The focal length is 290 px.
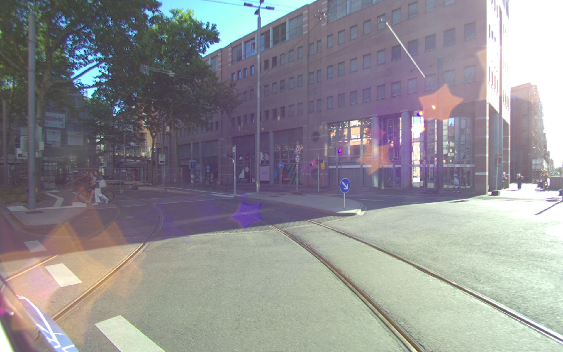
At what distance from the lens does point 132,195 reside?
19.1m

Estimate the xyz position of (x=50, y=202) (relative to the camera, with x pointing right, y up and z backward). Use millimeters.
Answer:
(-10608, -1258, -13713)

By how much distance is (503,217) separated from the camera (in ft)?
29.3

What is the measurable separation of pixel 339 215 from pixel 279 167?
26.5 metres

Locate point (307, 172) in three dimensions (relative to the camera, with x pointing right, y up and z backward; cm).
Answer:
(339, 27, -3287)

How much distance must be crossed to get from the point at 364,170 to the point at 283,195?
46.8 ft

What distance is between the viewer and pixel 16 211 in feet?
32.8

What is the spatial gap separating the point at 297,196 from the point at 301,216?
598 centimetres

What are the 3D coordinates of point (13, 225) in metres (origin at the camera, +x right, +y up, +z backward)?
(-7.32, -1.35, -8.11)

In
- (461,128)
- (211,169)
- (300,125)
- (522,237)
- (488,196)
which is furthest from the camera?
(211,169)

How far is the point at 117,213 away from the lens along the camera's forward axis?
1067 cm

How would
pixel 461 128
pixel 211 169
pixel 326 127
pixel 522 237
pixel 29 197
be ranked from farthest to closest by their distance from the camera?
pixel 211 169 > pixel 326 127 > pixel 461 128 > pixel 29 197 > pixel 522 237

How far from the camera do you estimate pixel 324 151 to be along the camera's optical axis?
1236 inches

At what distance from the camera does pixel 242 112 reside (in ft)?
134

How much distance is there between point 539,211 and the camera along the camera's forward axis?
10605 millimetres

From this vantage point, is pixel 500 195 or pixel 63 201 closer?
pixel 63 201

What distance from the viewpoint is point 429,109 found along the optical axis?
85.0 feet

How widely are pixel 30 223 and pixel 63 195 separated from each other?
10.5 meters

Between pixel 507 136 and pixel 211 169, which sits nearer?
pixel 507 136

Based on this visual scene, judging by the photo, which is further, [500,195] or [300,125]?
[300,125]

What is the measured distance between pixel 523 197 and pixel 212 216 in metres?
18.8

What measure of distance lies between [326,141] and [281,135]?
6884 mm

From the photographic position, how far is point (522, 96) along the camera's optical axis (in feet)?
203
